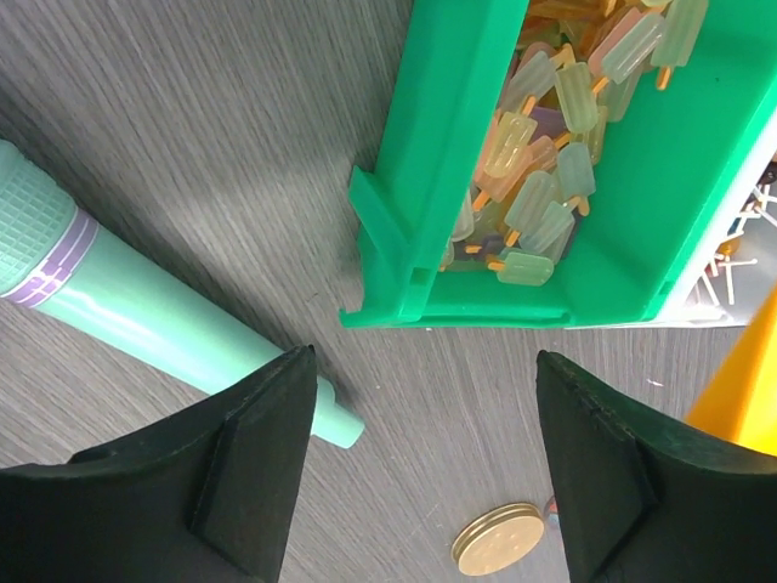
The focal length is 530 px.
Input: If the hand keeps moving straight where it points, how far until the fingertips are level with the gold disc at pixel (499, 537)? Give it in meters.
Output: Around 0.044 m forward.
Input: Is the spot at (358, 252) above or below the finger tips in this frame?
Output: The spot at (358, 252) appears above the finger tips in the frame.
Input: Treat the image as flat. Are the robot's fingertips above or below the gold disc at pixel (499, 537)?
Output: In the image, the robot's fingertips are above the gold disc at pixel (499, 537).
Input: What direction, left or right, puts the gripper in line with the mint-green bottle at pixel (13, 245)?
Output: Left, no doubt.
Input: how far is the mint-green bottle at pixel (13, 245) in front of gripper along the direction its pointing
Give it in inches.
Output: 1.0 in in the pointing direction.
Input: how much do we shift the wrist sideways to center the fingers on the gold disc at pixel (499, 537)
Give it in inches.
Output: That's 2.3 in right.
